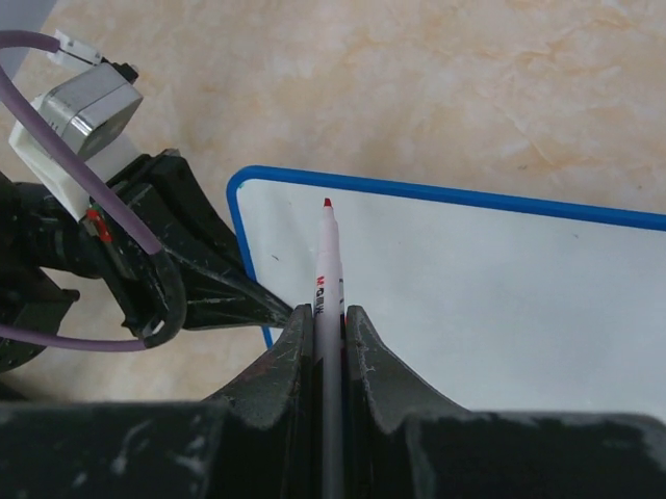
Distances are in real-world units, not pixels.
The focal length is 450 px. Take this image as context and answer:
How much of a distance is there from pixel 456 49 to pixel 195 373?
1.212 feet

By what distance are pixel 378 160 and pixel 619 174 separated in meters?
0.191

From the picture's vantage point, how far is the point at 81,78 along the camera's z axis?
0.657 ft

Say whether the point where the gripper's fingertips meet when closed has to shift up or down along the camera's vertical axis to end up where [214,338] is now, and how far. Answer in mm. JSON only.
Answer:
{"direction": "down", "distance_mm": 58}

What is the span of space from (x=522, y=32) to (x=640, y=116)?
0.388 feet

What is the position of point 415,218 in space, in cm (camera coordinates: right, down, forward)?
(3.8, -1.4, 20.4)

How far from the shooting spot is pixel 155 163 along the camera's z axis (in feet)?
0.854

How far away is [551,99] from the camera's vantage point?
0.362 meters

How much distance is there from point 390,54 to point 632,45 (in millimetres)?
196

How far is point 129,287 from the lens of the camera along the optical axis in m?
0.268

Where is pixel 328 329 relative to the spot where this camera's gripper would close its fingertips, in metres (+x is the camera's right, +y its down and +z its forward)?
(-0.002, -0.001, -0.034)

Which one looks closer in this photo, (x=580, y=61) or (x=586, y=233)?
(x=586, y=233)

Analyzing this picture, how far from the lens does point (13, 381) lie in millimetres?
458

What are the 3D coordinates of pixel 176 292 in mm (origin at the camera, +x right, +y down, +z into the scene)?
(-72, 20, 208)

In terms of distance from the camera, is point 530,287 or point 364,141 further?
point 364,141

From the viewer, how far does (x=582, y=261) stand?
18.8cm

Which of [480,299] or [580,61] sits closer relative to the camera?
[480,299]

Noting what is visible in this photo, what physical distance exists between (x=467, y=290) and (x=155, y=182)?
178 millimetres

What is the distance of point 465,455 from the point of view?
0.031 meters

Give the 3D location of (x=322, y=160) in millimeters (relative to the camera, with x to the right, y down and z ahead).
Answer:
(-10, -80, 407)

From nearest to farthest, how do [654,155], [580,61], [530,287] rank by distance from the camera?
[530,287]
[654,155]
[580,61]

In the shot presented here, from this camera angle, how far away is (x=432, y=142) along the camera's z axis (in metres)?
0.382

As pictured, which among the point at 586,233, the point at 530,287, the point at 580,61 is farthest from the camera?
the point at 580,61

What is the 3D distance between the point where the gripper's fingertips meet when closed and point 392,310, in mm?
106

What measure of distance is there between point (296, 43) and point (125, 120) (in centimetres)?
25.5

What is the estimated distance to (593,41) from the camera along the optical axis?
36.0 cm

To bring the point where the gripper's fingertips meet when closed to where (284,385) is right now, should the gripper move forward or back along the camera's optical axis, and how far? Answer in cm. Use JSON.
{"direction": "back", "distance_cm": 6.9}
